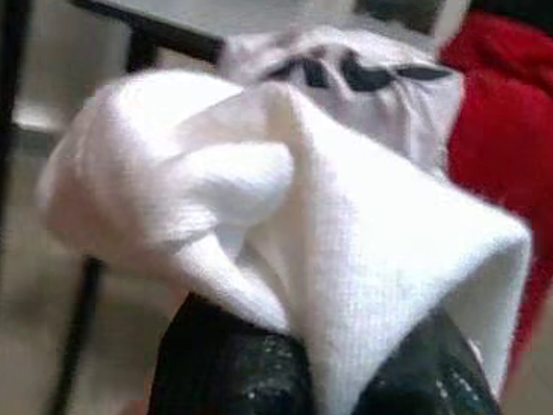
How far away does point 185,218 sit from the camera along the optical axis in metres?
0.063

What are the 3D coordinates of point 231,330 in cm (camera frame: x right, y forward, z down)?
(-0.5, 6.3, 1.3)

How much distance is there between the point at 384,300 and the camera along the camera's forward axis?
0.062 meters

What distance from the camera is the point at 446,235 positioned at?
69 mm

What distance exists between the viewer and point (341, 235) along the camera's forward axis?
0.206ft

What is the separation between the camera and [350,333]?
0.199ft

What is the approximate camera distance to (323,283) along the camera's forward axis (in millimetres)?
62

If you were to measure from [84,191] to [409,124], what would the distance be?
0.508 m

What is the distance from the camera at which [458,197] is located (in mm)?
74

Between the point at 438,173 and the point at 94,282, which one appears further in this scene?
the point at 94,282

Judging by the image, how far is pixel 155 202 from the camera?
0.064m

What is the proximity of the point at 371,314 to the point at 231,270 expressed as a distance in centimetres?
1.5

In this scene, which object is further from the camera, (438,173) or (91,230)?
(438,173)

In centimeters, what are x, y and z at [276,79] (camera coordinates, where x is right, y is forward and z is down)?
(0.0, 59.2, -12.3)

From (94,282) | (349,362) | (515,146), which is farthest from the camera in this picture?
(94,282)

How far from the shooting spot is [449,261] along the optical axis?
6.7cm

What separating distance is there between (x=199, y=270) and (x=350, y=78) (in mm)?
539

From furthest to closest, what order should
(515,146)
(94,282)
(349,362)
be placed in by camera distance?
(94,282) → (515,146) → (349,362)

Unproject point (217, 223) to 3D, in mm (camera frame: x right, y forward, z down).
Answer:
(-6, 65, 2)

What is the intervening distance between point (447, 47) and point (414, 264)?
0.762m

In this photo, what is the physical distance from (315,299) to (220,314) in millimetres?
11

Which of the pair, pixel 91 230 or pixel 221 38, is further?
pixel 221 38
